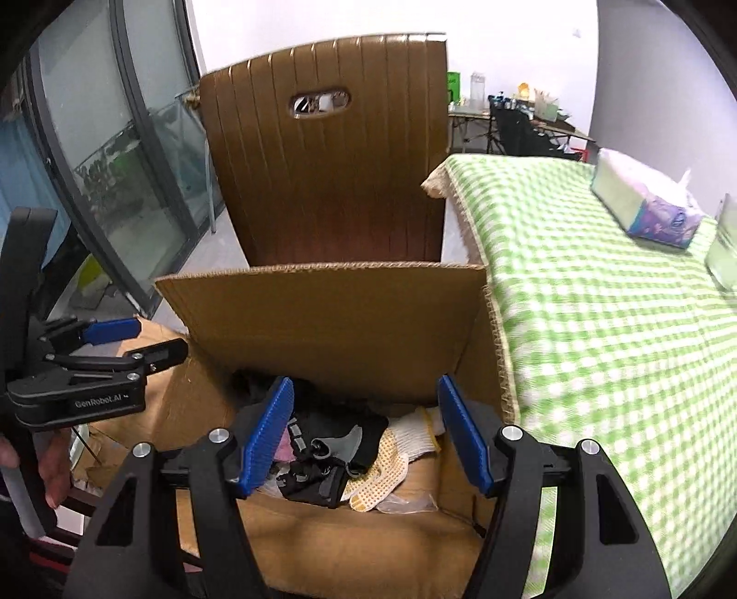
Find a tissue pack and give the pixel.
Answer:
[645, 203]

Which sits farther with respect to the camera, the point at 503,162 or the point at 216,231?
the point at 216,231

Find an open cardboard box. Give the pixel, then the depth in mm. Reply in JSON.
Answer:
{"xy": [323, 314], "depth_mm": 234}

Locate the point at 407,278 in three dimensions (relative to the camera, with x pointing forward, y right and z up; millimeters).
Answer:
(197, 28, 19)

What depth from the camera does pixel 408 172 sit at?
395 millimetres

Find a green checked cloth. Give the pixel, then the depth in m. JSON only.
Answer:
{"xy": [599, 300], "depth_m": 0.148}

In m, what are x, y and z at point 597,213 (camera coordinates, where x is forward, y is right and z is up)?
(0.213, 0.242, 0.096)

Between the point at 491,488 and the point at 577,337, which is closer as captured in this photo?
the point at 491,488

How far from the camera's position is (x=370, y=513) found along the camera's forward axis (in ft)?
0.847

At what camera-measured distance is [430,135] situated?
35.1cm

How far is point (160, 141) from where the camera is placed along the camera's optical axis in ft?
3.950

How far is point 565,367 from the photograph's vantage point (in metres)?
0.124

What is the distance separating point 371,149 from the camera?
1.244 feet

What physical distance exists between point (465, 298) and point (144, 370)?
0.725 feet

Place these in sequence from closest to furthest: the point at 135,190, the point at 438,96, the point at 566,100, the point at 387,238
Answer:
the point at 438,96, the point at 387,238, the point at 135,190, the point at 566,100

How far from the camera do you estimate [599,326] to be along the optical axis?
5.33 inches

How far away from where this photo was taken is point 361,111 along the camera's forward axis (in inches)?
13.59

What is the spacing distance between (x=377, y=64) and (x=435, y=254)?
1.100ft

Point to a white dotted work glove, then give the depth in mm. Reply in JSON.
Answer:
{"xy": [392, 466], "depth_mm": 299}

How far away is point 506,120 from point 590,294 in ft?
4.803

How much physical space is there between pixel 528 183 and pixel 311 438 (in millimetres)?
361
